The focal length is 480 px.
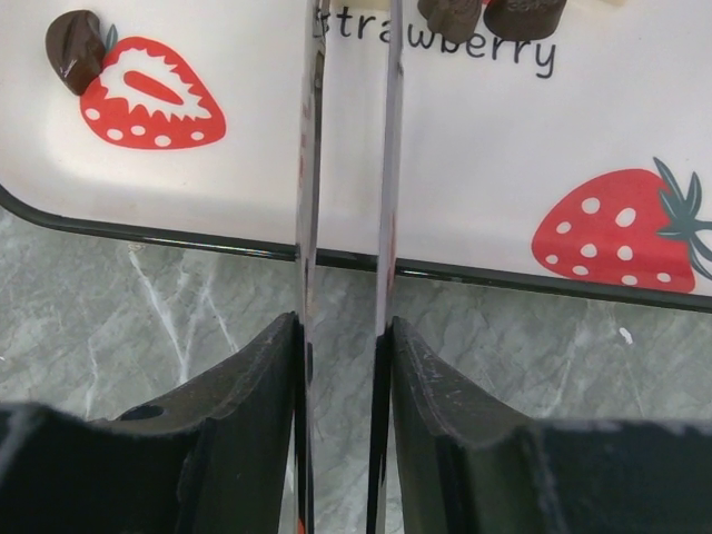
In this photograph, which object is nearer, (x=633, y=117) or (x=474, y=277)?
(x=474, y=277)

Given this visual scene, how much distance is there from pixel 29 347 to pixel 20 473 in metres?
0.194

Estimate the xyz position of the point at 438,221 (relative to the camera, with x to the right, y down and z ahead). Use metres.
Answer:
(0.035, -0.019, 0.201)

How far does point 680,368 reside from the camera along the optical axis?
0.206 m

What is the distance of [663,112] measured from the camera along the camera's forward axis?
210 mm

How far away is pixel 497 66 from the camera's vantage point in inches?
8.18

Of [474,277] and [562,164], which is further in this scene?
[562,164]

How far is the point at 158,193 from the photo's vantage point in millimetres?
195

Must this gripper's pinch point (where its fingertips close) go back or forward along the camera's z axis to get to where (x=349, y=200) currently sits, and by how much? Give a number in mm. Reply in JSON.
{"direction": "forward", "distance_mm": 45}

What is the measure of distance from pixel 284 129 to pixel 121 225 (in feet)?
0.242

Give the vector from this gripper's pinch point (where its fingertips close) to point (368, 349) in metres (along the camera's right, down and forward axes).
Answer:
(0.008, 0.016, 0.050)

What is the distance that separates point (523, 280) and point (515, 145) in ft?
0.199

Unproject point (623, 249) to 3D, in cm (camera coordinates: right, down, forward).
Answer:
(11.6, -0.7, 20.4)

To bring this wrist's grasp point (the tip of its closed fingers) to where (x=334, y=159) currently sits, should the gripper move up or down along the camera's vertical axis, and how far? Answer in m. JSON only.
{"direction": "up", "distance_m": 0.062}

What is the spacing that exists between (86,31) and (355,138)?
11.3 centimetres

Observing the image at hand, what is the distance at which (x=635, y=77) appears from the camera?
0.691 feet

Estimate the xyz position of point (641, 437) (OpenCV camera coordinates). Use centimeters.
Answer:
(2.0, 1.2, 3.2)

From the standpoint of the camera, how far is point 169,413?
0.243 feet

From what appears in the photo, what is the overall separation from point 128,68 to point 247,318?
0.373 ft

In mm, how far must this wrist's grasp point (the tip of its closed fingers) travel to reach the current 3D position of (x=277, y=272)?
60

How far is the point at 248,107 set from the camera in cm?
20.0

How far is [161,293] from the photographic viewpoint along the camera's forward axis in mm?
196

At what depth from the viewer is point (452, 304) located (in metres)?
0.202
